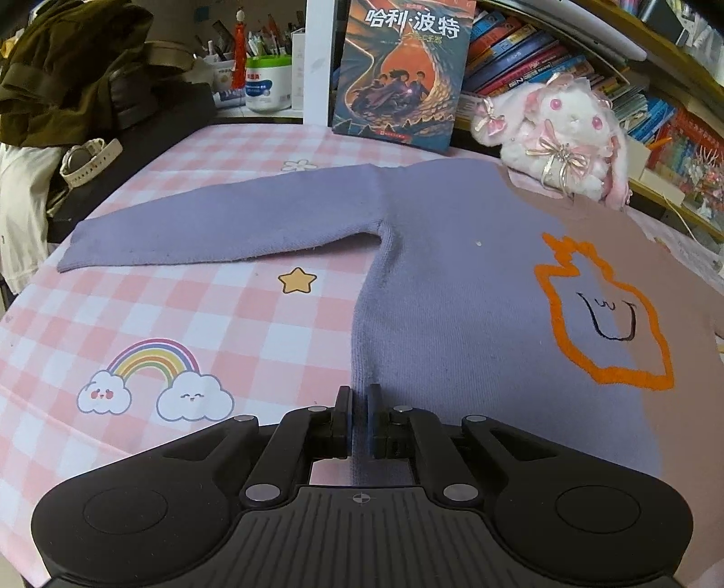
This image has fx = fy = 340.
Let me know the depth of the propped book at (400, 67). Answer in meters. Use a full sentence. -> From the viewpoint of this photo, the propped book at (400, 67) is 0.351 meters away.
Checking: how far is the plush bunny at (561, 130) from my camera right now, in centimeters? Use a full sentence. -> In camera coordinates, the plush bunny at (561, 130) has a depth of 34.0 centimeters.
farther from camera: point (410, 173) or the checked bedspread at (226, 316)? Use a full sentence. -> In terms of distance to the camera, between point (410, 173) and the checked bedspread at (226, 316) the larger belongs to point (410, 173).
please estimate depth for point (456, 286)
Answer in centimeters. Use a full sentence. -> Point (456, 286) has a depth from the camera of 22.2 centimeters.
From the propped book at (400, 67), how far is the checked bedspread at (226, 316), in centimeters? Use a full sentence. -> The distance separating the propped book at (400, 67) and the checked bedspread at (226, 316) is roughly 37.8 centimeters.
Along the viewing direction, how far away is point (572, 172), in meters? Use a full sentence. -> In this image, the depth of point (572, 172) is roughly 0.359 meters.
